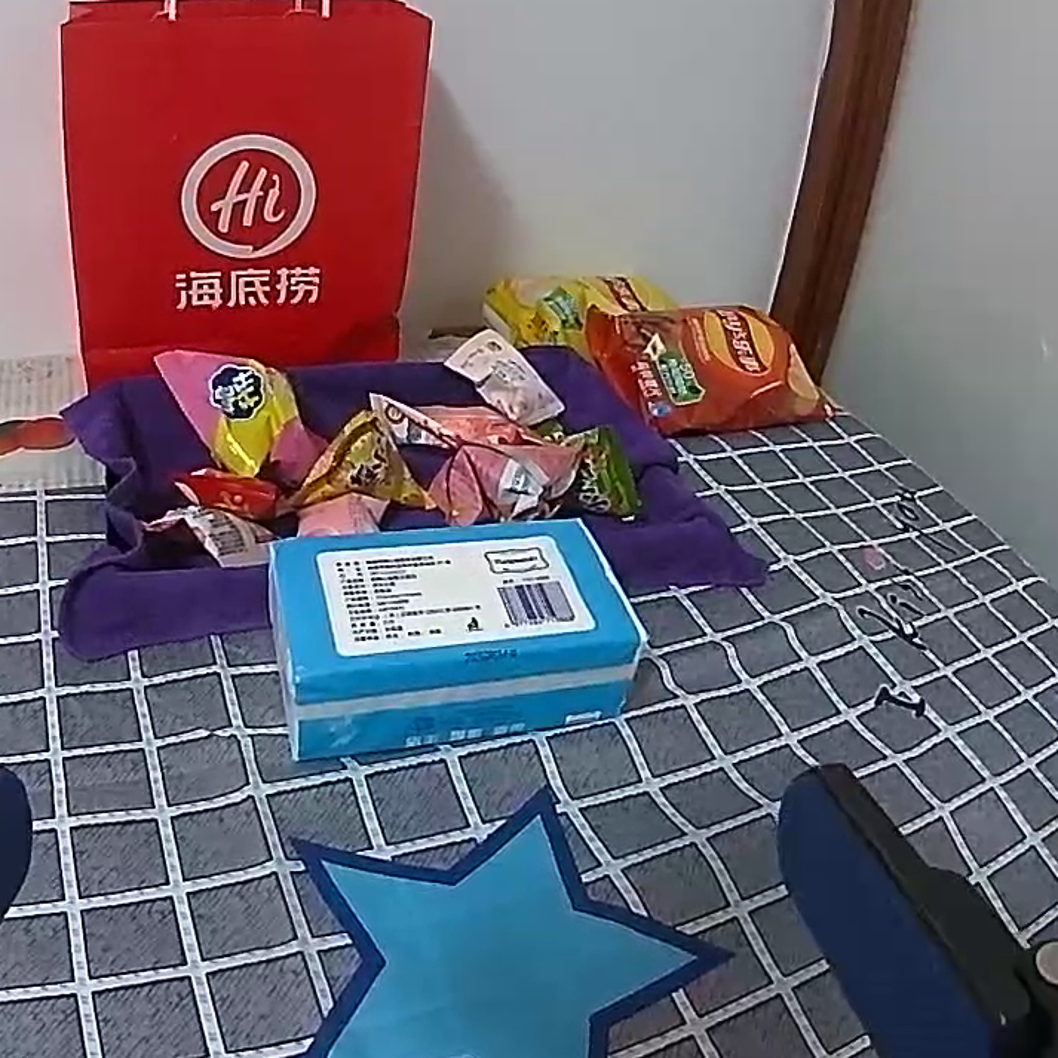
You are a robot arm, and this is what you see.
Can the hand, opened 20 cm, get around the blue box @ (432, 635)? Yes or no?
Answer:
yes
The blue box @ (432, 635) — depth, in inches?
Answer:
~15.0 in
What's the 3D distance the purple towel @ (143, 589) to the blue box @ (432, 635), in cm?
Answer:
~14.5 cm
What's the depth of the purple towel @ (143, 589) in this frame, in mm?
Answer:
~425 mm
